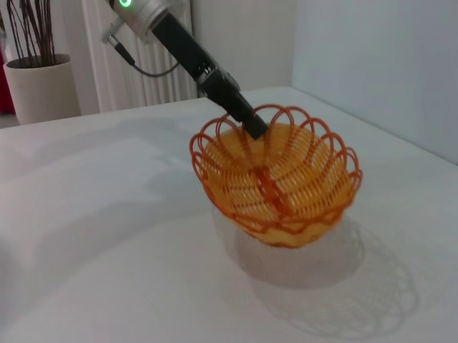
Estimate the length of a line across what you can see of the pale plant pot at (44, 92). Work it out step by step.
Physical size ≈ 28.5 cm
Opposite edges: (11, 95), (73, 82)
Size in pixels = √((73 − 11)² + (95 − 82)²) = 63 px
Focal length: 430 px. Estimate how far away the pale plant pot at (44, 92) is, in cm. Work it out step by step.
Distance from the camera = focal length × physical size ÷ size in pixels = 430 × 28.5 ÷ 63 = 194.5 cm
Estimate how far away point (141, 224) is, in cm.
43.6
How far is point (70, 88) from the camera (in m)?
2.04
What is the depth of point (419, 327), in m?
0.31
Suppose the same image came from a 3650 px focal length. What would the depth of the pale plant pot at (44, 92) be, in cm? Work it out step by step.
Distance from the camera = focal length × physical size ÷ size in pixels = 3650 × 28.5 ÷ 63 = 1651.2 cm
